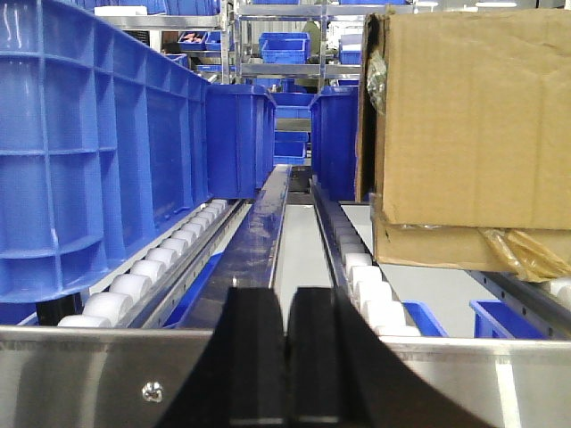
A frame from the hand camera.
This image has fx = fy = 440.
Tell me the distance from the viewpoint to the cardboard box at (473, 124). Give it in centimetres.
32.2 cm.
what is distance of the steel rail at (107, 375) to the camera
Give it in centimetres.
19.7 cm.
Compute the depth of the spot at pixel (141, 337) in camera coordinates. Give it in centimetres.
19.7 cm.
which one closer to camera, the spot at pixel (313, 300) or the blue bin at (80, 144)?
The spot at pixel (313, 300).
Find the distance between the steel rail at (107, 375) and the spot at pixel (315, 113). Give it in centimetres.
63.2 cm.
